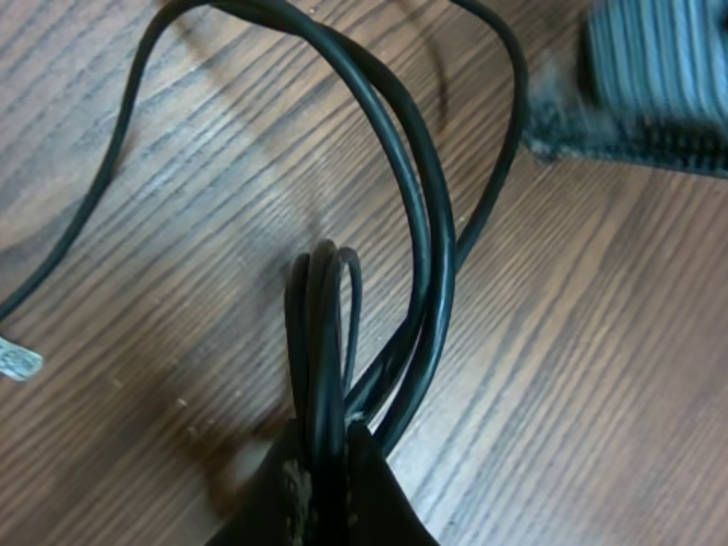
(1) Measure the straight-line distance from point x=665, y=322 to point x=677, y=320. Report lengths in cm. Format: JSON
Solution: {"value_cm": 0.8}
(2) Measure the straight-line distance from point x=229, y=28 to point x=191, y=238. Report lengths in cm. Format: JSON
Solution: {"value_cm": 7.6}
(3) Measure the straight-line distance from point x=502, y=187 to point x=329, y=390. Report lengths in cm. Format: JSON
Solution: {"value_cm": 15.3}
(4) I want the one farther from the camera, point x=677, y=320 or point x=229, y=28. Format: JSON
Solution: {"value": "point x=677, y=320"}
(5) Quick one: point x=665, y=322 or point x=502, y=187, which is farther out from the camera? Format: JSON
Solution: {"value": "point x=665, y=322"}
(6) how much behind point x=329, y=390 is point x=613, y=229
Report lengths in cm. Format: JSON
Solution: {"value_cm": 14.9}
